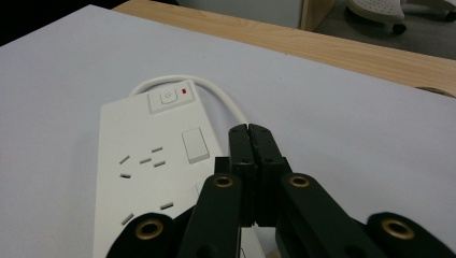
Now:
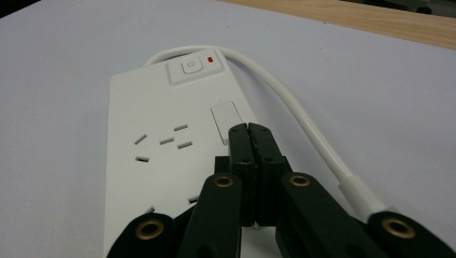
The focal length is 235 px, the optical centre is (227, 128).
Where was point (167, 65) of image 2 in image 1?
[148, 95]
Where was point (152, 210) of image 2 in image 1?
[131, 215]
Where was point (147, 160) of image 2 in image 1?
[129, 177]
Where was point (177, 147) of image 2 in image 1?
[154, 166]
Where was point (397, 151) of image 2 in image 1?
[330, 164]
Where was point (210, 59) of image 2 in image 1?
[184, 91]
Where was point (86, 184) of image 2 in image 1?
[79, 197]
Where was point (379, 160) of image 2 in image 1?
[315, 173]
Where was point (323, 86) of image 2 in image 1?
[278, 111]
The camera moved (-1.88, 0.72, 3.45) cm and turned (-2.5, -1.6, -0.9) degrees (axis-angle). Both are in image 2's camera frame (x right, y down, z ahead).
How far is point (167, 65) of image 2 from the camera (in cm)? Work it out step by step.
In image 1: (148, 95)
Lens distortion: small
Without the rotation = (148, 95) rotated by (2.5, 1.6, 0.9) degrees = (155, 84)
Parallax in y = 84 - 65 = 19 px
Pixels from centre = 84 - 128 = -44 px
Depth = (focal length * move down - pixels from centre * move ahead) / parallax = (235 * 0.72 - (-44) * 3.45) / 19 = (169.2 - (-151.8)) / 19 = 321 / 19 = 16.9 cm
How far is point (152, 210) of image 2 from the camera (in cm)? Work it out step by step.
In image 1: (131, 215)
Lens distortion: small
Without the rotation = (131, 215) rotated by (2.5, 1.6, 0.9) degrees = (139, 201)
Parallax in x = 139 - 152 = -13 px
Pixels from centre = 139 - 227 = -88 px
Depth = (focal length * move right - pixels from centre * move ahead) / parallax = (235 * (-1.88) - (-88) * 3.45) / (-13) = (-441.8 - (-303.6)) / (-13) = -138.2 / (-13) = 10.6 cm
